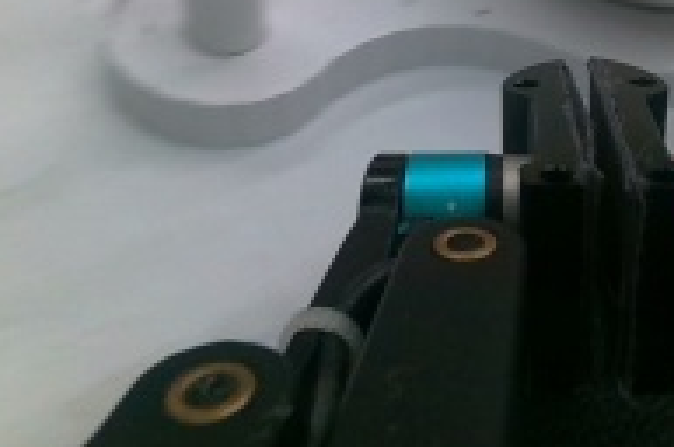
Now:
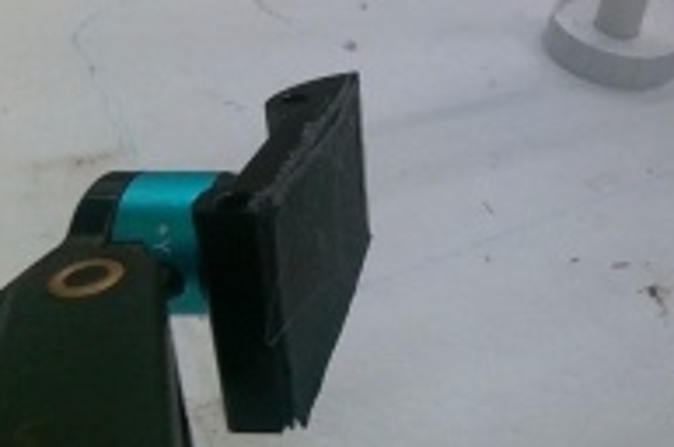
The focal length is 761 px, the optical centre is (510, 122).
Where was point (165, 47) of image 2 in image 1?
out of view
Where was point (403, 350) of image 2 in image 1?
out of view
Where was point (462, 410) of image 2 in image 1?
out of view
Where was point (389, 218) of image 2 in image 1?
out of view
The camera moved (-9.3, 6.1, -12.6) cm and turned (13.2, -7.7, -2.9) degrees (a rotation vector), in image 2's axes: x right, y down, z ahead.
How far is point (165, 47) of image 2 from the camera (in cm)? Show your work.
In image 1: out of view, so can't triangulate
Depth by eye ≈ 28.4 cm
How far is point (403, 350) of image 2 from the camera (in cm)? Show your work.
In image 1: out of view, so can't triangulate
Depth by eye ≈ 19.5 cm
